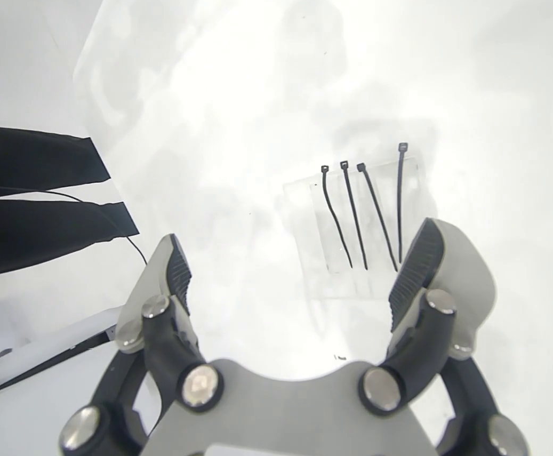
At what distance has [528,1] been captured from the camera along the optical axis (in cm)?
11.4

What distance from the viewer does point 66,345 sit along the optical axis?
14.35 inches

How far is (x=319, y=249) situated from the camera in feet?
0.71

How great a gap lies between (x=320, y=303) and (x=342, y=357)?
57 millimetres

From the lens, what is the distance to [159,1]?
239mm

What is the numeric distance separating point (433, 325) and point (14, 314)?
460.2cm

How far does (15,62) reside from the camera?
6.233 ft

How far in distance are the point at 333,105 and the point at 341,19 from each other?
2.25 inches

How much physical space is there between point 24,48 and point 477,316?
286.9 centimetres

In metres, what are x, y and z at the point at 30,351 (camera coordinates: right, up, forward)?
(-0.319, -0.160, 0.342)

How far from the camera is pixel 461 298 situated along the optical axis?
0.07m

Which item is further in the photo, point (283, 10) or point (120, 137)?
point (120, 137)

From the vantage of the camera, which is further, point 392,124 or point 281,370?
point 281,370

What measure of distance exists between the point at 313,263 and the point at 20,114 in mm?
2951

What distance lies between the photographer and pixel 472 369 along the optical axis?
0.237 feet

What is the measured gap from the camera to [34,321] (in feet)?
9.57

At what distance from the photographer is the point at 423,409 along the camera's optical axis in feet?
0.66

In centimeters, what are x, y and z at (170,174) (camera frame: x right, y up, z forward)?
(-12.5, 6.5, 29.1)

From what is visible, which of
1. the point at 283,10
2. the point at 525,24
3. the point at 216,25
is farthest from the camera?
the point at 216,25

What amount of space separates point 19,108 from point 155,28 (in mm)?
2728

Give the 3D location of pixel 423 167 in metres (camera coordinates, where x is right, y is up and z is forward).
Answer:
(0.104, 0.043, 0.158)

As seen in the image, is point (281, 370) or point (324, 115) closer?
point (324, 115)

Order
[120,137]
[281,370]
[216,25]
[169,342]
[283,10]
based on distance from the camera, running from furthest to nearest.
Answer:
[120,137], [281,370], [216,25], [283,10], [169,342]
